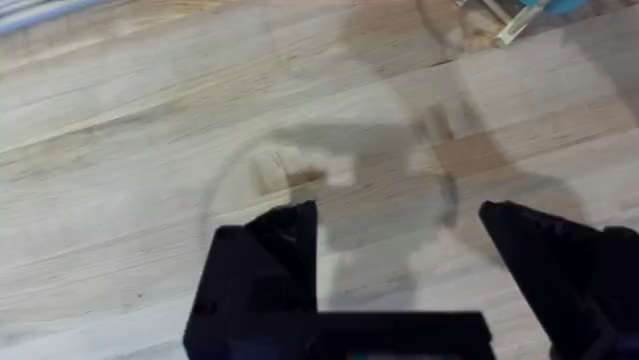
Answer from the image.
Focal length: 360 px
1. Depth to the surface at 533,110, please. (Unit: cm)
42.3 cm.
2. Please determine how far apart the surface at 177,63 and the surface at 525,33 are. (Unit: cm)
40.8 cm.
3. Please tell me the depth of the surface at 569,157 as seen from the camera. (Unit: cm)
42.3 cm.
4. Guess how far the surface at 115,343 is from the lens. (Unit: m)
0.444 m.
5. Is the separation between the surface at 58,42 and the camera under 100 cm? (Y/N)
Y.
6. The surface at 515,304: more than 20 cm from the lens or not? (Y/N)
Y.
